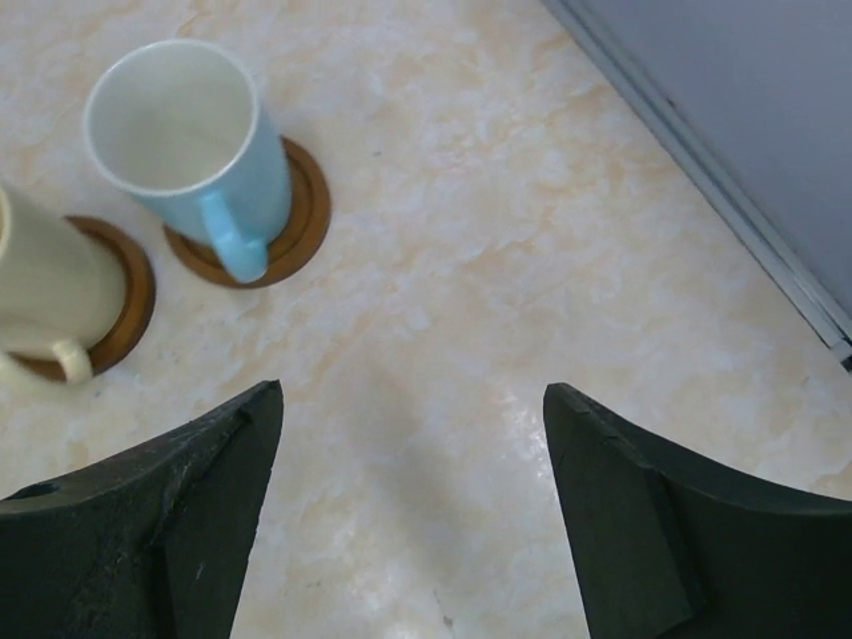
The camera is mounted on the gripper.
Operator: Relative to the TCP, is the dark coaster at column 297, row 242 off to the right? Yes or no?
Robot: no
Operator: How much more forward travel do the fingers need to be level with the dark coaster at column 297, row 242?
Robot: 17.3 centimetres.
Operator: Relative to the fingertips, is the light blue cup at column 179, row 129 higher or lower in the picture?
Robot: Higher.
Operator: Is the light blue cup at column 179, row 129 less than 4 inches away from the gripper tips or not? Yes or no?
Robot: no
